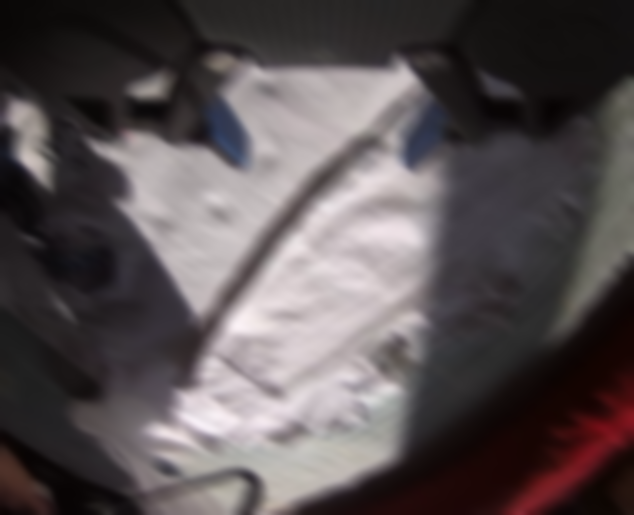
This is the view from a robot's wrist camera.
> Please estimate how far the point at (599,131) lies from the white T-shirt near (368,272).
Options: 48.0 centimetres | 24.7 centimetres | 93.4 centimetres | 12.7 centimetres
24.7 centimetres
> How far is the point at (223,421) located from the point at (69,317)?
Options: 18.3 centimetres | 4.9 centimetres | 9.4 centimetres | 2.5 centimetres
18.3 centimetres
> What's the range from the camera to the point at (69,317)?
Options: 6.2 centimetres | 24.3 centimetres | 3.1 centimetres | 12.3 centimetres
24.3 centimetres
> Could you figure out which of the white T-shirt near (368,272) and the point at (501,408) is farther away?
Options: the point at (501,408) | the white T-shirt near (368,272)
the point at (501,408)
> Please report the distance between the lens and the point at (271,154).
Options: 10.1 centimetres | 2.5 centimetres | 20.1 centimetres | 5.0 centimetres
20.1 centimetres
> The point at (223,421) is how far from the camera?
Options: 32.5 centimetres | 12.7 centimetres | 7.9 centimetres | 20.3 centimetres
32.5 centimetres
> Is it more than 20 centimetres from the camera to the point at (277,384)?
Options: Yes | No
Yes
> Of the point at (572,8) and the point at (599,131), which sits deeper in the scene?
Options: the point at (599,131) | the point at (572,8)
the point at (599,131)
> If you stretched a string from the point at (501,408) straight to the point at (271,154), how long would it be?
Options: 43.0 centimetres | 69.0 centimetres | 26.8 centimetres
43.0 centimetres
